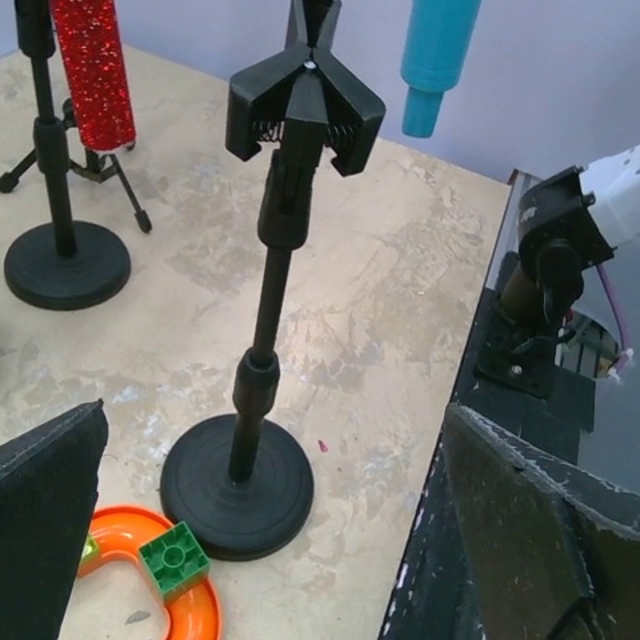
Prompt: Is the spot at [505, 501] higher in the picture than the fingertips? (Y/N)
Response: N

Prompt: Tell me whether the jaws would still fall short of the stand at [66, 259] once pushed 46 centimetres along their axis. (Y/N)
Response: N

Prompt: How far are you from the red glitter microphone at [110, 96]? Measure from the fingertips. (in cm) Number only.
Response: 31.7

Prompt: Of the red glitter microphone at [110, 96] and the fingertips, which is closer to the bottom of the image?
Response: the fingertips

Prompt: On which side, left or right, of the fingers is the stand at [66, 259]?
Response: left

